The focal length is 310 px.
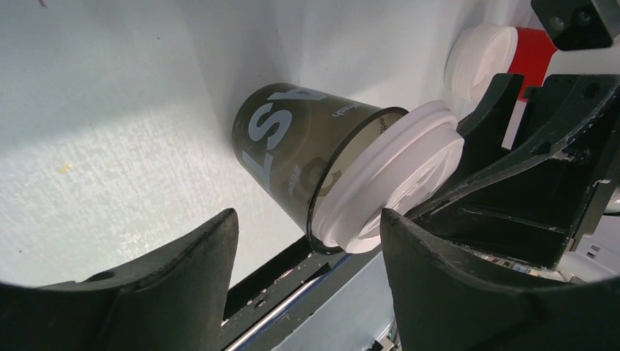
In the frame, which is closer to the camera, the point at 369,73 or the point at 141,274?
the point at 141,274

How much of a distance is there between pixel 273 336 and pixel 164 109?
30.7 cm

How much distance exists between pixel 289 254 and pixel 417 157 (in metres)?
0.237

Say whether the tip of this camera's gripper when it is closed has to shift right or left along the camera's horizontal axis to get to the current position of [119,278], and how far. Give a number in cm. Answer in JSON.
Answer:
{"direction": "left", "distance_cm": 4.2}

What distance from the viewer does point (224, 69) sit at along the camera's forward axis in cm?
18.4

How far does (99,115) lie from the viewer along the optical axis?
0.150 meters

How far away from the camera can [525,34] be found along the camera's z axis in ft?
1.550

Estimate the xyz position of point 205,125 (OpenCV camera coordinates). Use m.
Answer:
(-0.065, -0.031, 0.192)

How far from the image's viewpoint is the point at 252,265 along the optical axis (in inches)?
11.45

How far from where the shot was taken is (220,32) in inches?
6.80

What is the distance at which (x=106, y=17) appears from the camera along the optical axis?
135 millimetres

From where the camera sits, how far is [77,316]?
5.0cm

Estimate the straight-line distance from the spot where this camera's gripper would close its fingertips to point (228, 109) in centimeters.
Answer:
9.3

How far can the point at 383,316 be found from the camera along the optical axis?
0.711 m

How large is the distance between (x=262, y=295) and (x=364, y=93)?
225 millimetres

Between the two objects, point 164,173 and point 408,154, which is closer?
point 408,154

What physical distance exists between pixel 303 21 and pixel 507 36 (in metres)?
0.281

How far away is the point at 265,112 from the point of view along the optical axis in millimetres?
184

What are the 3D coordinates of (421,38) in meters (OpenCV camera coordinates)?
(0.110, -0.139, 0.314)

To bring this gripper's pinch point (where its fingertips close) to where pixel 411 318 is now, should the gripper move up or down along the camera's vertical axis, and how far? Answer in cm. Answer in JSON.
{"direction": "down", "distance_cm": 2.9}

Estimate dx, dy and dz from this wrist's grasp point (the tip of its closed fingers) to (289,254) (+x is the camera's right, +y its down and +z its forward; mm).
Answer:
(-22, 65, 183)

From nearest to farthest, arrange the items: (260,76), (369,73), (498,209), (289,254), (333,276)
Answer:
(498,209) → (260,76) → (369,73) → (289,254) → (333,276)

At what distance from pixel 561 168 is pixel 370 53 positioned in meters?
0.168

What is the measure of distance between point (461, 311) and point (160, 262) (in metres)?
0.076

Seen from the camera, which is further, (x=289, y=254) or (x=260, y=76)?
(x=289, y=254)

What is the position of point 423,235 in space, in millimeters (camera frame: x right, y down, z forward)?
(38, 20, 105)

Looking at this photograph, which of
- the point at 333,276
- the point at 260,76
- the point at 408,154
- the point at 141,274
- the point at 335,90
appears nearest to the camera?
the point at 141,274
